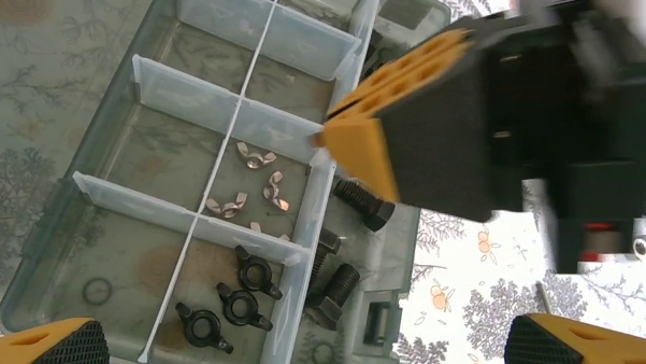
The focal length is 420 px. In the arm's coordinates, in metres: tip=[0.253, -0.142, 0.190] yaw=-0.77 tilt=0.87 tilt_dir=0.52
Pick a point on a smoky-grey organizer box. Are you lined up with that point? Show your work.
Smoky-grey organizer box: pixel (245, 46)
Spot straight below the gripper: (215, 343)
Error right in the picture ~ 0.009 m
Error up in the picture ~ 0.209 m
Picture right, in the arm's axes = (cos(yaw), sin(yaw)) = (cos(-0.77), sin(-0.77)) = (0.718, -0.696)
Picture up, in the arm's axes = (-sin(yaw), cos(yaw)) = (0.696, 0.718)
Move = error right * picture right + error up * picture up = 0.009 * (0.718, -0.696) + 0.209 * (0.696, 0.718) = (0.152, 0.144) m
Target = tip + move = (0.253, -0.142) + (0.152, 0.144) = (0.405, 0.002) m
Length of the move = sqrt(0.152**2 + 0.144**2) = 0.209 m
Lined up (within 0.02 m)? 0.209 >= 0.02, so no
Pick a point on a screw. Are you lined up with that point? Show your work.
Screw: pixel (374, 210)
Spot straight below the gripper: (215, 343)
Error right in the picture ~ 0.100 m
Error up in the picture ~ 0.084 m
Picture right, in the arm's axes = (cos(yaw), sin(yaw)) = (cos(-0.77), sin(-0.77)) = (0.718, -0.696)
Picture up, in the arm's axes = (-sin(yaw), cos(yaw)) = (0.696, 0.718)
Move = error right * picture right + error up * picture up = 0.100 * (0.718, -0.696) + 0.084 * (0.696, 0.718) = (0.130, -0.009) m
Target = tip + move = (0.253, -0.142) + (0.130, -0.009) = (0.383, -0.151) m
Length of the move = sqrt(0.130**2 + (-0.009)**2) = 0.130 m
Lined up (within 0.02 m)? 0.130 >= 0.02, so no
